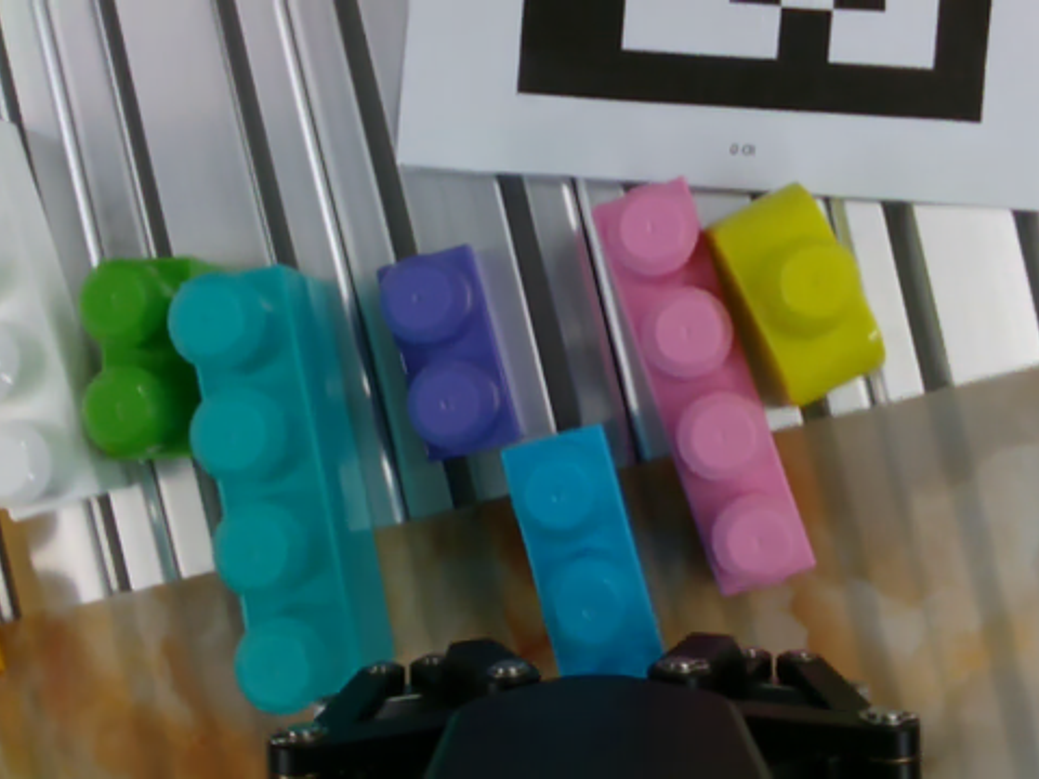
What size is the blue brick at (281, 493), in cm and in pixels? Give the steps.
Actual size ≈ 12.2 cm
Edge pixels: (247, 274), (314, 699)
Size in pixels = sqrt((314 - 247)^2 + (699 - 274)^2) = 430 px
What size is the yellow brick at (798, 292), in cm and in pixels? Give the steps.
Actual size ≈ 5.9 cm
Edge pixels: (751, 204), (845, 379)
Size in pixels = sqrt((845 - 751)^2 + (379 - 204)^2) = 199 px
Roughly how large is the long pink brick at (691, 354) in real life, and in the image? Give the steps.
Actual size ≈ 12.2 cm
Edge pixels: (636, 191), (769, 585)
Size in pixels = sqrt((769 - 636)^2 + (585 - 191)^2) = 416 px
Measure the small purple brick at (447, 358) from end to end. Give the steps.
Actual size ≈ 6.1 cm
Edge pixels: (421, 257), (473, 453)
Size in pixels = sqrt((473 - 421)^2 + (453 - 257)^2) = 203 px
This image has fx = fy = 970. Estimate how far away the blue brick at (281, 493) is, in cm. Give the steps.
Distance from the camera = focal length * actual size / size in pixels = 970 * 12.2 / 430 = 27.5 cm
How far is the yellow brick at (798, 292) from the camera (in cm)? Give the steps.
Distance from the camera = focal length * actual size / size in pixels = 970 * 5.9 / 199 = 28.8 cm
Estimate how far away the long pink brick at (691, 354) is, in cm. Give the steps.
Distance from the camera = focal length * actual size / size in pixels = 970 * 12.2 / 416 = 28.4 cm
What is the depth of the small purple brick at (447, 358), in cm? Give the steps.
Distance from the camera = focal length * actual size / size in pixels = 970 * 6.1 / 203 = 29.1 cm
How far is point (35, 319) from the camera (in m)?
0.309
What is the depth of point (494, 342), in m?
0.307
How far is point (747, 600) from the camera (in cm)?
32.2
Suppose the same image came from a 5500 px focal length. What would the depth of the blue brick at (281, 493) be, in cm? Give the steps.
Distance from the camera = focal length * actual size / size in pixels = 5500 * 12.2 / 430 = 156.0 cm
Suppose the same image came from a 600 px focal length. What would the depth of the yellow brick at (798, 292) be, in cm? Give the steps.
Distance from the camera = focal length * actual size / size in pixels = 600 * 5.9 / 199 = 17.8 cm
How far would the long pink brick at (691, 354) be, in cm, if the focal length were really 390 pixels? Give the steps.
Distance from the camera = focal length * actual size / size in pixels = 390 * 12.2 / 416 = 11.4 cm
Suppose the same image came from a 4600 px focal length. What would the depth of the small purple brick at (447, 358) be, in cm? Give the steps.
Distance from the camera = focal length * actual size / size in pixels = 4600 * 6.1 / 203 = 138.2 cm
